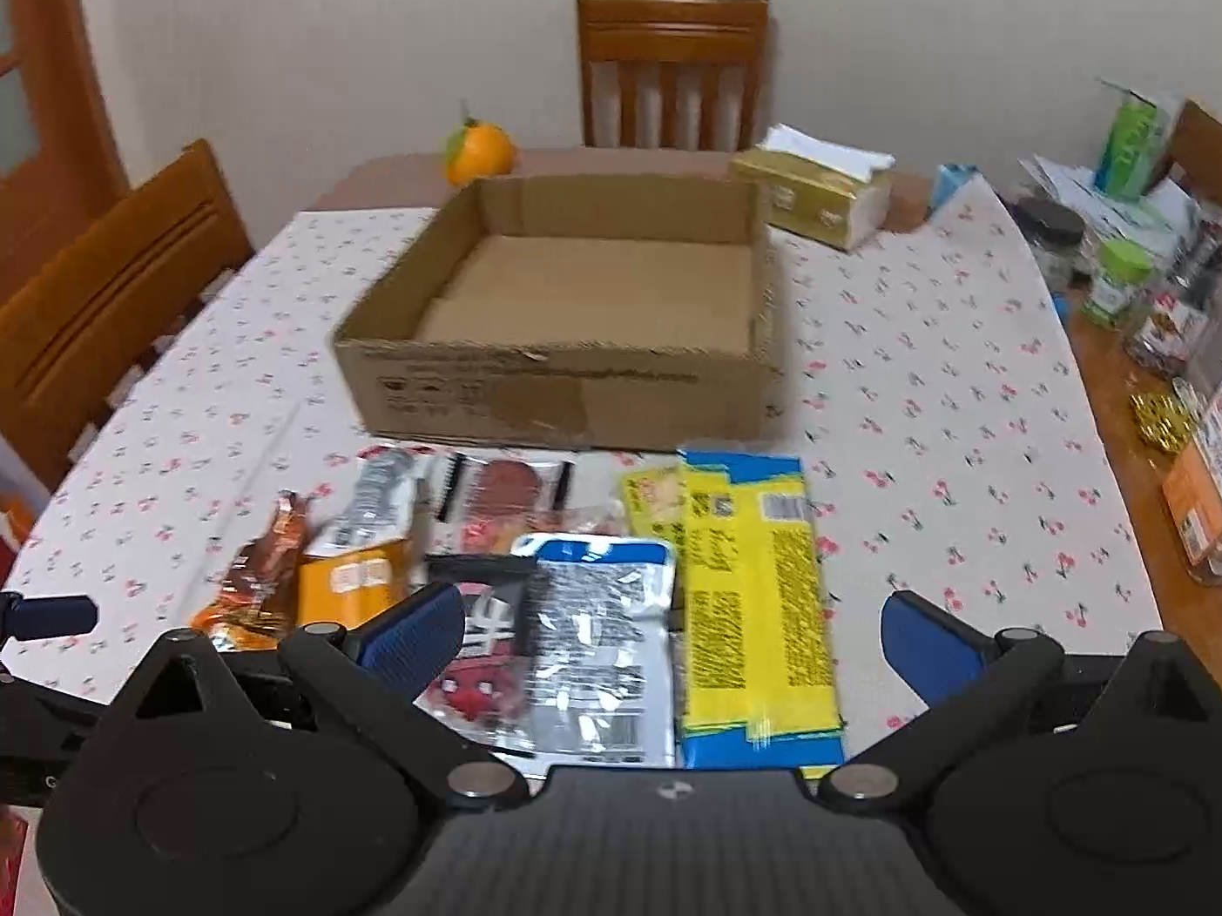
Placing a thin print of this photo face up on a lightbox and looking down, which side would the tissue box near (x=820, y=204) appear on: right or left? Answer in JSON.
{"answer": "right"}

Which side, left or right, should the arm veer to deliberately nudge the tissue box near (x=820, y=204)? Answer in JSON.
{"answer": "right"}

